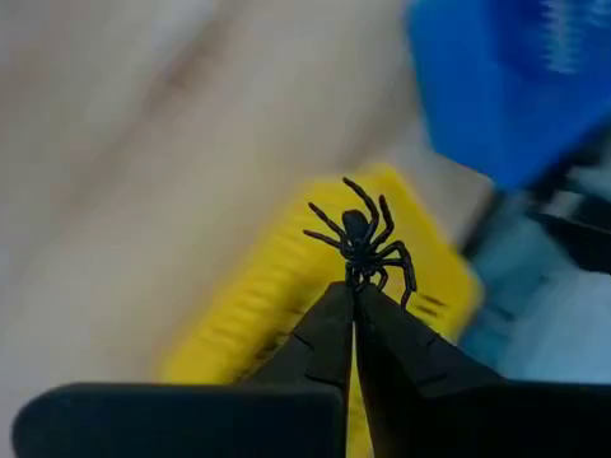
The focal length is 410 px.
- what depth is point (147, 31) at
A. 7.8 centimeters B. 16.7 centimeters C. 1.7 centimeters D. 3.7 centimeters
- B
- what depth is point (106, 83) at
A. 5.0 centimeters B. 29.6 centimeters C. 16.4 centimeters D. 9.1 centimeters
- C
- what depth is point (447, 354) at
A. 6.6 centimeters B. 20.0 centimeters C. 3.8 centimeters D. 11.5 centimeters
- A
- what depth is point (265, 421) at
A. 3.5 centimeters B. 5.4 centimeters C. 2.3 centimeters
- A
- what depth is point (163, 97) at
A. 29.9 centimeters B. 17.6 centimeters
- B
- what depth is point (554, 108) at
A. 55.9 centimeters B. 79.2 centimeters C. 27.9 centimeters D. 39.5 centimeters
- C
